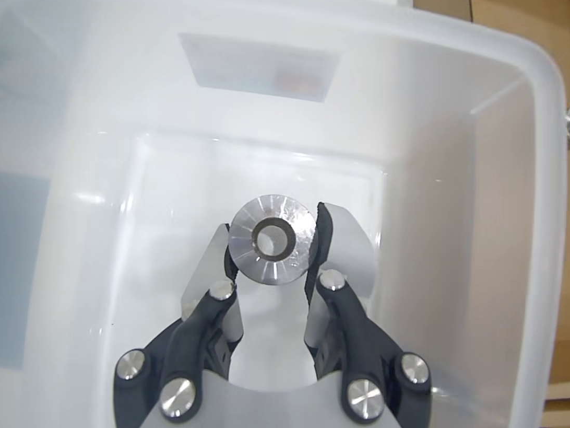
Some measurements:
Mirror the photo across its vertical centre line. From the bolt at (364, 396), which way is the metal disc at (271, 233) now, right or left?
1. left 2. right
2
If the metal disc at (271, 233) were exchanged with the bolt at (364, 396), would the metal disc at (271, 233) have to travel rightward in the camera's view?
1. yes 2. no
1
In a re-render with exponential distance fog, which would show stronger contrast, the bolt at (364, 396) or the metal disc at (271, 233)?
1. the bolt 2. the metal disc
1
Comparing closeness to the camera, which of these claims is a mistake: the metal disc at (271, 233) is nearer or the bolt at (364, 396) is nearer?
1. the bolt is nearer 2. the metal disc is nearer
2
